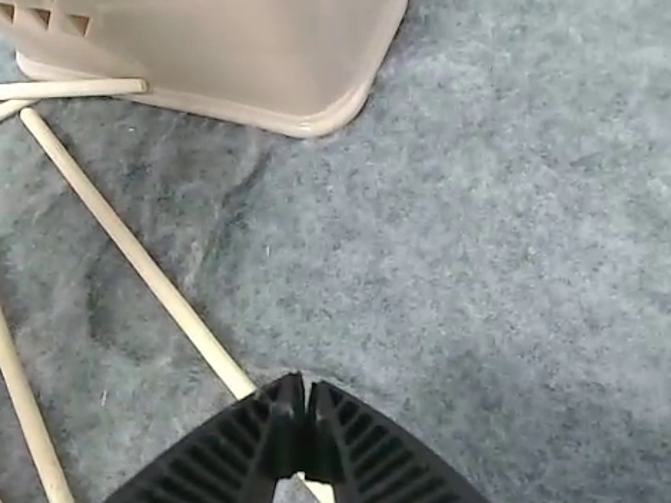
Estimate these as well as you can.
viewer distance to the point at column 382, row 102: 20.8 cm
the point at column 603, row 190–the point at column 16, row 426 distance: 18.0 cm
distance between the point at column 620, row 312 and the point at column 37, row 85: 21.6 cm
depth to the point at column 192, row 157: 21.7 cm
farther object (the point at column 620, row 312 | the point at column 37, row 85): the point at column 37, row 85
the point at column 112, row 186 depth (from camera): 22.0 cm
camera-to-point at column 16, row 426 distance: 18.9 cm
